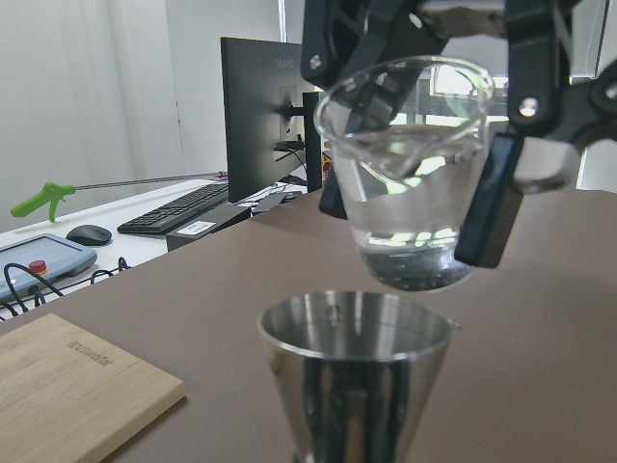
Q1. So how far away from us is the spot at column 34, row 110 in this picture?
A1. About 233.6 cm.

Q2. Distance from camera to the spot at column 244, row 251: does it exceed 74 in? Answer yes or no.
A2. No.

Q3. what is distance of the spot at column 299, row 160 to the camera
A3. About 121.1 cm.

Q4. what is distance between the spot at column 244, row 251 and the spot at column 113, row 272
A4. About 33.9 cm.

